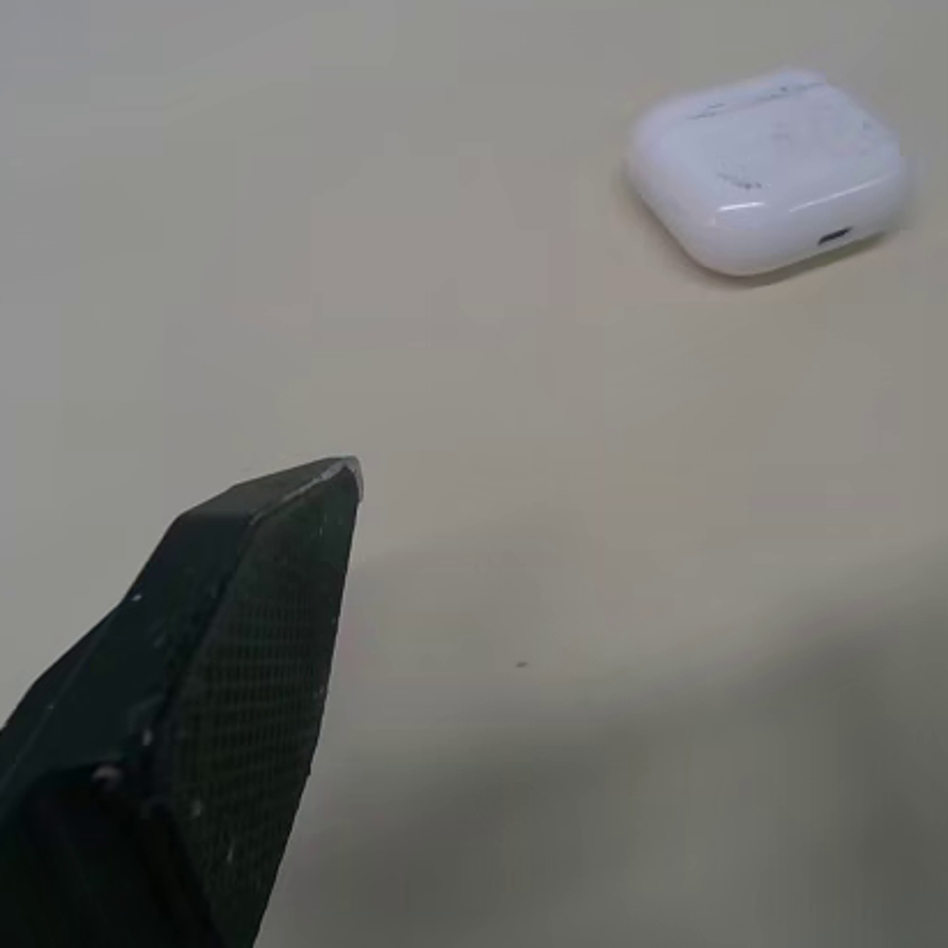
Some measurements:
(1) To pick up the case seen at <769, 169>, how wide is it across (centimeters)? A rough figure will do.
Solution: 5 centimeters.
